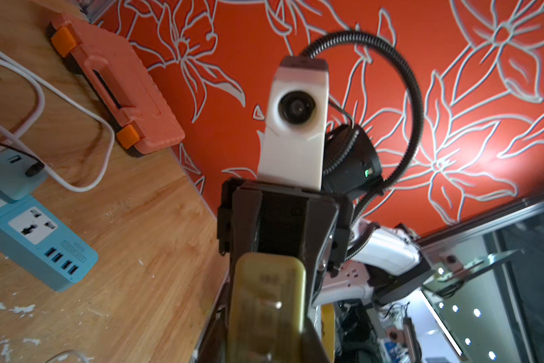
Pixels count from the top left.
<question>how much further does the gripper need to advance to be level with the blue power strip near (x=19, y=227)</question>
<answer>15.3 cm.</answer>
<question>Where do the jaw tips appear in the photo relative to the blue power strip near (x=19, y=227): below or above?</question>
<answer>The jaw tips appear below the blue power strip near (x=19, y=227) in the photo.</answer>
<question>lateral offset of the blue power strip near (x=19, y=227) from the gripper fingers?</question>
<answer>Looks like 27.0 cm left.</answer>
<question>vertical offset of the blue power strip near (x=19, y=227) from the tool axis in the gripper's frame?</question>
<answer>You'd move 5.4 cm down.</answer>
